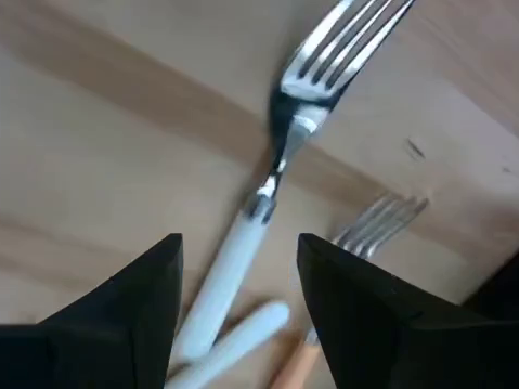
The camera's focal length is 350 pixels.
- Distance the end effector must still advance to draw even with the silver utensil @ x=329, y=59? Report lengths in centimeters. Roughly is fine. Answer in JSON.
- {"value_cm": 4}
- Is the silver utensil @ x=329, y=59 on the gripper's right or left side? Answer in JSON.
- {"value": "right"}
